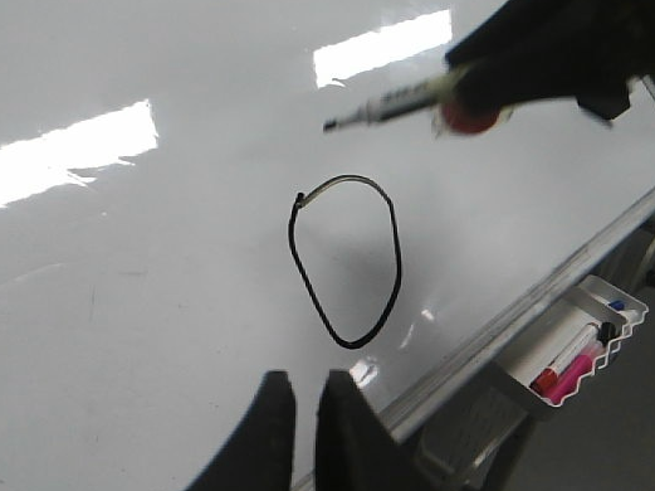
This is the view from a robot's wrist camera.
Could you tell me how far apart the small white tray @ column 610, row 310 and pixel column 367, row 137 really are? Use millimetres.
446 mm.

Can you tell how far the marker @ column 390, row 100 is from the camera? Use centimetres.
31 cm.

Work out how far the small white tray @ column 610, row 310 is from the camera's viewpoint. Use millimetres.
716 mm.

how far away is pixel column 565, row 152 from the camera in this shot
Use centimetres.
54 cm.

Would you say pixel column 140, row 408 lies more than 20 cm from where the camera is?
Yes.

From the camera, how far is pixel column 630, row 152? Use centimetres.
60 cm.

